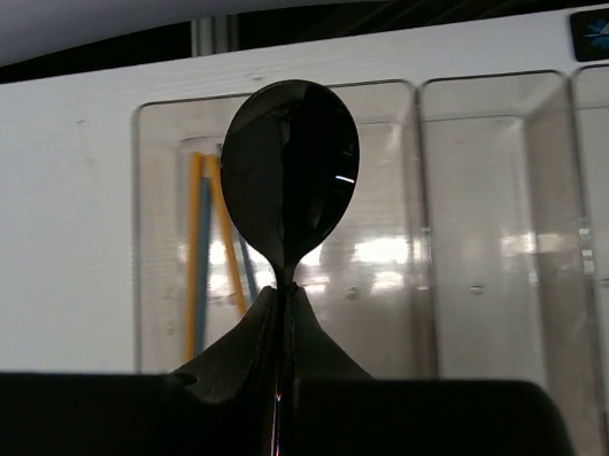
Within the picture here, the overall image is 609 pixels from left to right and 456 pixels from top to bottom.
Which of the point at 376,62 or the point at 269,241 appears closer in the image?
the point at 269,241

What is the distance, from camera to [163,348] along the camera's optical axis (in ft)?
0.983

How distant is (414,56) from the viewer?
1.008ft

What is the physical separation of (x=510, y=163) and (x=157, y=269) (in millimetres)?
244

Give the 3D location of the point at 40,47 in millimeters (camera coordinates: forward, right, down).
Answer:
(342, -199, -136)

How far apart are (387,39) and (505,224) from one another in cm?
14.7

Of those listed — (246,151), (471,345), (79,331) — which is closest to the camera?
(246,151)

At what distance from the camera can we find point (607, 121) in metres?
0.288

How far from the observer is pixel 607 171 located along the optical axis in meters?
0.285

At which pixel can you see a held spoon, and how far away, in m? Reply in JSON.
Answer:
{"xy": [290, 177], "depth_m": 0.137}

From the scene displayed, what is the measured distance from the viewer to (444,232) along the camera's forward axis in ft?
0.954

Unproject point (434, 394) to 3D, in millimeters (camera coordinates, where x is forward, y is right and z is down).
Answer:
(32, 10, 12)

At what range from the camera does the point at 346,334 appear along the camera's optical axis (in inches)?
11.38

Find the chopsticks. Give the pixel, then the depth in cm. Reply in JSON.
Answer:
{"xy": [200, 252], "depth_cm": 30.2}

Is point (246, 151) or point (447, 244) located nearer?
point (246, 151)

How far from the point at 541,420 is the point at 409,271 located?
0.866 ft

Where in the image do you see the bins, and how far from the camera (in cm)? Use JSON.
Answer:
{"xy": [488, 263], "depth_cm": 28.6}

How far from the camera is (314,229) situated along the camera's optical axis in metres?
0.140

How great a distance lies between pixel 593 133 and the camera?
0.947 feet

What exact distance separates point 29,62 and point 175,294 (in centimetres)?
21.8
